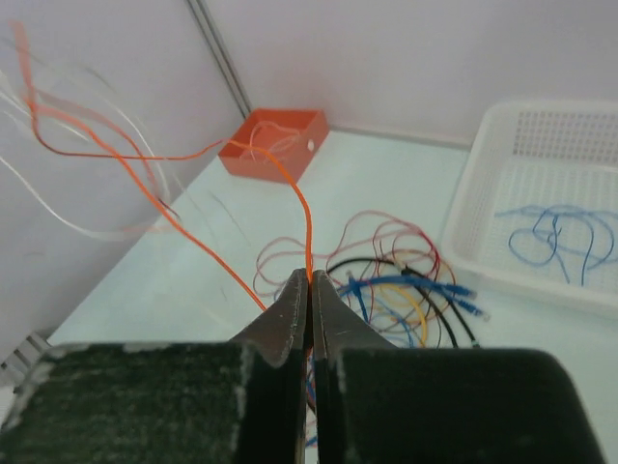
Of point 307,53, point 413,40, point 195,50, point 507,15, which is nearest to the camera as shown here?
point 507,15

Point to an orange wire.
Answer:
(308, 227)

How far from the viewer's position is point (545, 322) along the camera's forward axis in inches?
19.81

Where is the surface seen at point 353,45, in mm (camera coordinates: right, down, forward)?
(78, -363, 723)

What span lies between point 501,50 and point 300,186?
43.2 cm

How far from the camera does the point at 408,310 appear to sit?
1.852 ft

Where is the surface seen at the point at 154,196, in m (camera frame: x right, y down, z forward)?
(-0.381, -0.090, 0.898)

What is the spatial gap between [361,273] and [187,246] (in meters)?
0.38

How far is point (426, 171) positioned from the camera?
0.73 metres

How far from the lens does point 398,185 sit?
0.73 metres

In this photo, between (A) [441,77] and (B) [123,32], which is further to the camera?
(B) [123,32]

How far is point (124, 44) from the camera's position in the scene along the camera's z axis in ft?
2.47

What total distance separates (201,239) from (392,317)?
43.3 cm

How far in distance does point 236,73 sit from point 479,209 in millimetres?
699

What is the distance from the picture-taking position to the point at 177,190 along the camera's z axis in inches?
37.15

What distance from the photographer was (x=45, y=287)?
29.86 inches

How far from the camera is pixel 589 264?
1.733 ft

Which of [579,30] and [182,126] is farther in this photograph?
[182,126]
